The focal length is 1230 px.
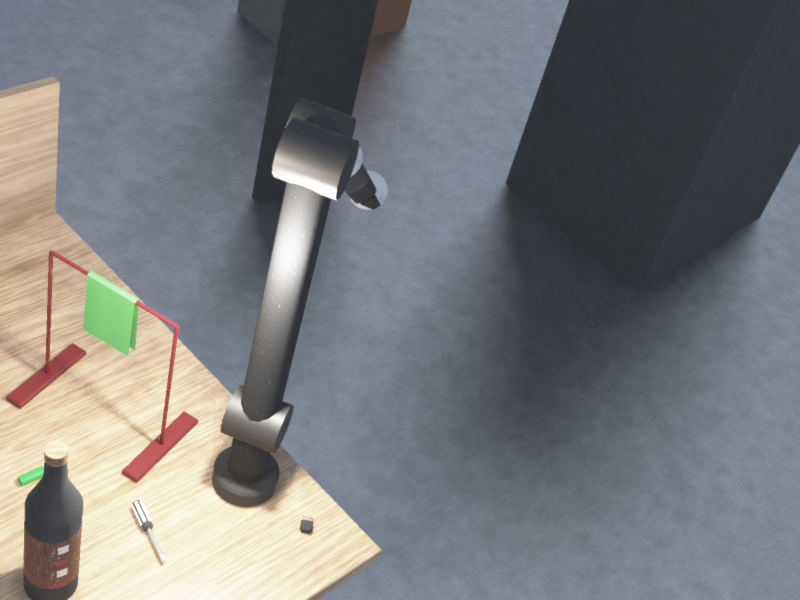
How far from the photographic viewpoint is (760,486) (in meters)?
3.127

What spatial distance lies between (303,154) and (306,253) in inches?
6.16

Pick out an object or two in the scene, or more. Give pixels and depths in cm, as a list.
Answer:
- plug (31, 476): 187.4 cm

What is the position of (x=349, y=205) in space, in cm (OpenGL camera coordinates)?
(-14.7, 27.5, -358.7)

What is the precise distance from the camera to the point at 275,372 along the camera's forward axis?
176.2 centimetres

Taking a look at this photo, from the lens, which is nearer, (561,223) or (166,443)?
(166,443)

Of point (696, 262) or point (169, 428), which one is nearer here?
point (169, 428)

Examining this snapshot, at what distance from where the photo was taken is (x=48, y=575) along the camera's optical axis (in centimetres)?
169.1

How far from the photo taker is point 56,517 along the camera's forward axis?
1613 millimetres

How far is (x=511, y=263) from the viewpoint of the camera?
355.5 cm

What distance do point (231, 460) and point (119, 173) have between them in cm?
175.2

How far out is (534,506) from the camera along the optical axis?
114.92 inches

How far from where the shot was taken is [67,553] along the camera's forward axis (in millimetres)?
1672

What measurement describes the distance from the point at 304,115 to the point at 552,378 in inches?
63.04

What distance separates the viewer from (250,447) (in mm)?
1865

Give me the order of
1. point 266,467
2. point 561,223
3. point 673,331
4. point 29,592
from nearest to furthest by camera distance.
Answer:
point 29,592 → point 266,467 → point 673,331 → point 561,223

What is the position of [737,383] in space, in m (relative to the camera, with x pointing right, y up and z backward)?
(0.930, -0.230, -3.391)

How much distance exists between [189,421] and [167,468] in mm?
96
